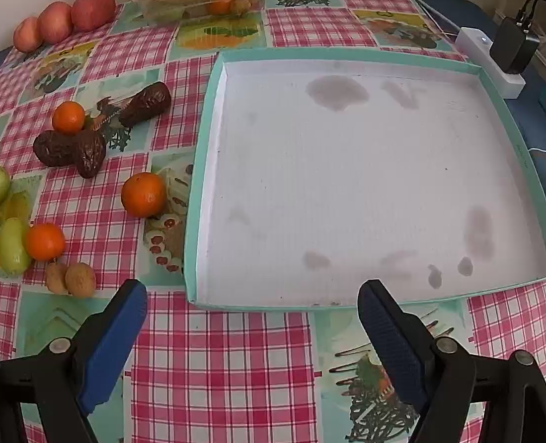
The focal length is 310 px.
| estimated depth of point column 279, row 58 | 26.4 cm. |
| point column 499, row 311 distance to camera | 18.4 cm. |
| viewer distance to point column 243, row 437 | 15.7 cm. |
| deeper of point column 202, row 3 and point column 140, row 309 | Point column 202, row 3. |
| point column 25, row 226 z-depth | 19.9 cm. |
